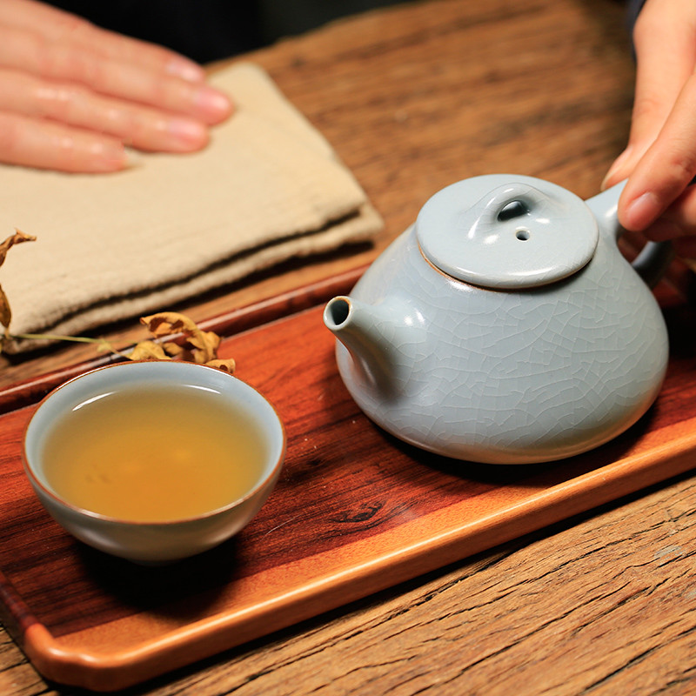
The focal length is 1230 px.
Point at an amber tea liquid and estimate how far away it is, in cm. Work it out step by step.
Pixel: (154, 454)
Edge pixels: (43, 458), (267, 449)
Apparent span = √((267 − 43)² + (458 − 449)²) = 224 px
Physical span ≈ 6.2 cm
Distance = focal length × physical span / apparent span = 1230 × 6.2 / 224 = 34.0 cm
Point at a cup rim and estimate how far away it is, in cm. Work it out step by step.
Pixel: (165, 522)
Edge pixels: (22, 451), (285, 446)
Apparent span = √((285 − 22)² + (451 − 446)²) = 263 px
Physical span ≈ 6.8 cm
Distance = focal length × physical span / apparent span = 1230 × 6.8 / 263 = 31.8 cm
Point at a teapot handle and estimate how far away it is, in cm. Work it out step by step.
Pixel: (613, 229)
Edge pixels: (597, 195), (662, 275)
Apparent span = √((662 − 597)² + (275 − 195)²) = 103 px
Physical span ≈ 3.4 cm
Distance = focal length × physical span / apparent span = 1230 × 3.4 / 103 = 40.6 cm
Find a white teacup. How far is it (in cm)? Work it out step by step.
Pixel: (122, 452)
Edge pixels: (25, 463), (284, 452)
Apparent span = √((284 − 25)² + (463 − 452)²) = 259 px
Physical span ≈ 7.1 cm
Distance = focal length × physical span / apparent span = 1230 × 7.1 / 259 = 33.7 cm
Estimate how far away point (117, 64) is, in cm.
53.1
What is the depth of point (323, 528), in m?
0.362
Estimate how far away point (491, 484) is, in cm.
37.4
